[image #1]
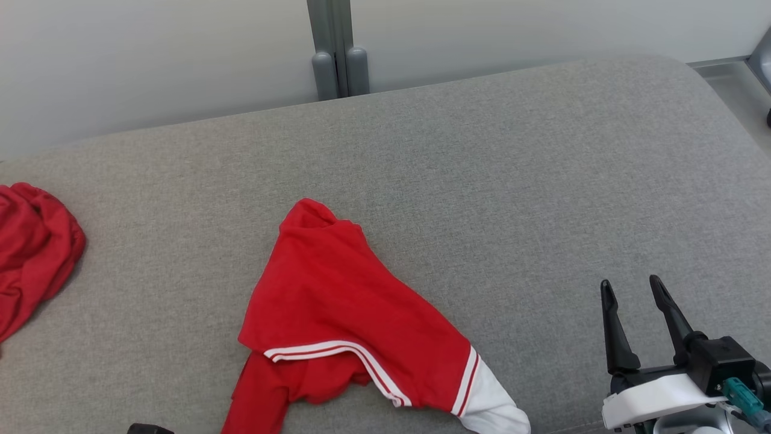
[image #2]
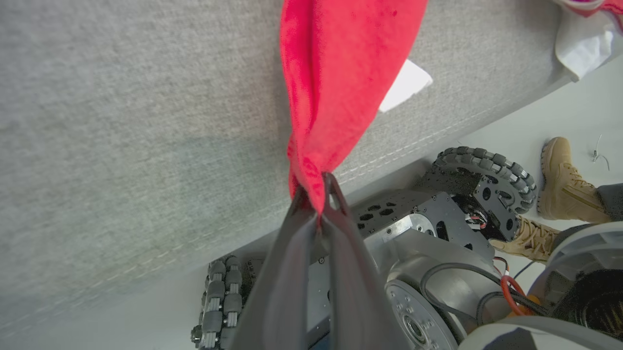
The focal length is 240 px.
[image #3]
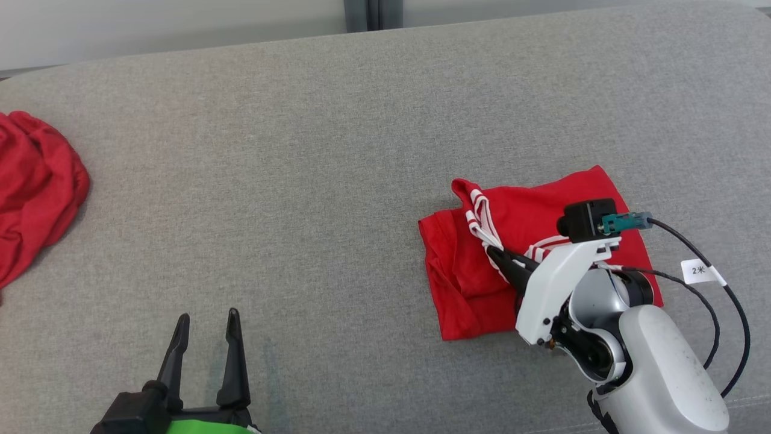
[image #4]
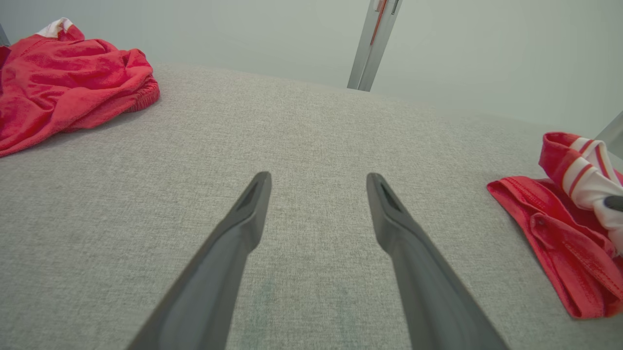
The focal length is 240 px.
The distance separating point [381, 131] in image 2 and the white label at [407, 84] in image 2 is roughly 1.1in.
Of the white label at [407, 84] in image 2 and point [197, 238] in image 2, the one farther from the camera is the white label at [407, 84] in image 2.
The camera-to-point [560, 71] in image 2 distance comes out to 7.7in.
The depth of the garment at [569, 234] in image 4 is 7.1in.
